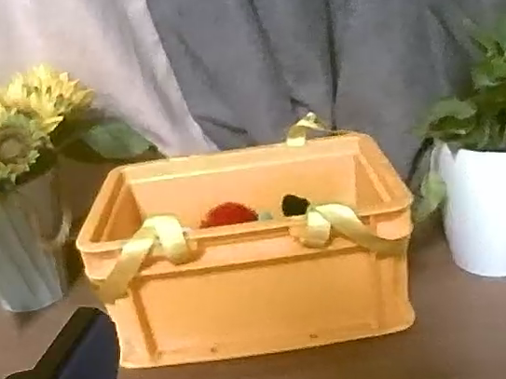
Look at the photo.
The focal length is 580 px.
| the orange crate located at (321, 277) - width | 27.8 centimetres |
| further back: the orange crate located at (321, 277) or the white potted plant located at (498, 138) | the white potted plant |
